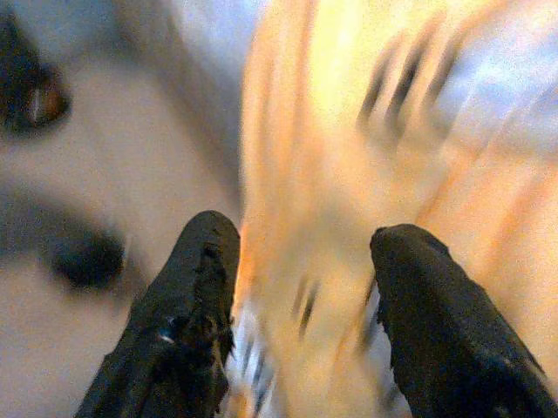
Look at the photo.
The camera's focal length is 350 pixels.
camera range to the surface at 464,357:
2.4 inches.
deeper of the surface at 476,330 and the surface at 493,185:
The surface at 493,185.
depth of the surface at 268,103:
10.2 inches.
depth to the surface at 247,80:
10.9 inches.
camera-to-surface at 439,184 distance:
6.1 inches.
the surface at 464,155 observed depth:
5.8 inches.
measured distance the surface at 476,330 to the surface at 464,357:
0.2 inches.
